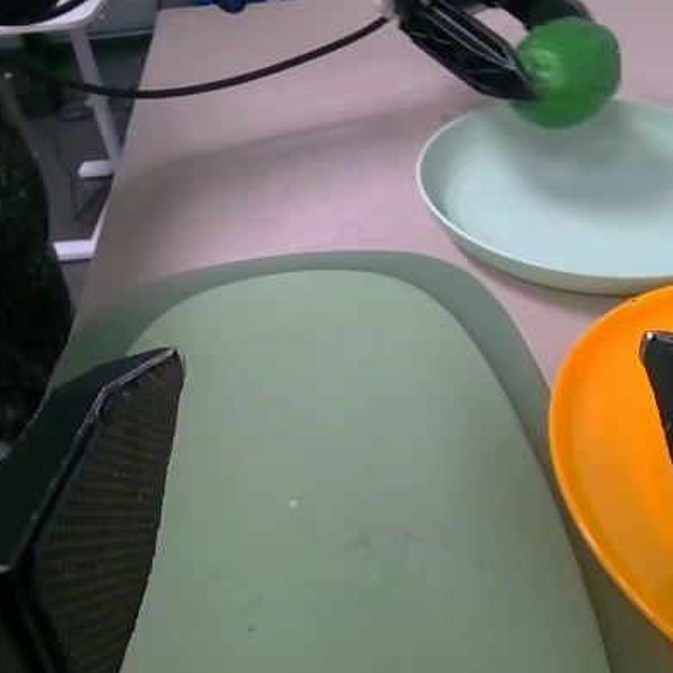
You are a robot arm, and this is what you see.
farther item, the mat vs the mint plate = the mint plate
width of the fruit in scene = 5 centimetres
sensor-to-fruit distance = 34 centimetres
